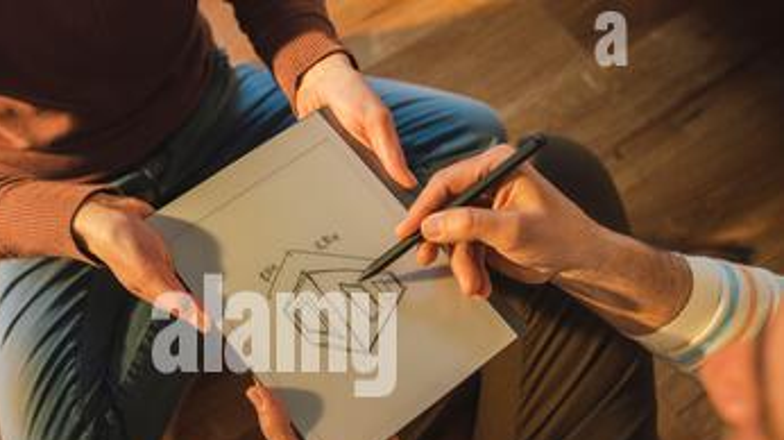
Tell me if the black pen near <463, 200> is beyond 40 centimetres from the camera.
yes

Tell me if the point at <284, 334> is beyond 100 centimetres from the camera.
no

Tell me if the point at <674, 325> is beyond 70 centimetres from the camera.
yes

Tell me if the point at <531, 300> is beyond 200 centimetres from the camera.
no

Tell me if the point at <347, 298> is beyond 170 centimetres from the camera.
no

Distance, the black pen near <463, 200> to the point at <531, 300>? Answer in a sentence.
A string stretched from the black pen near <463, 200> to the point at <531, 300> would measure 11.7 centimetres.

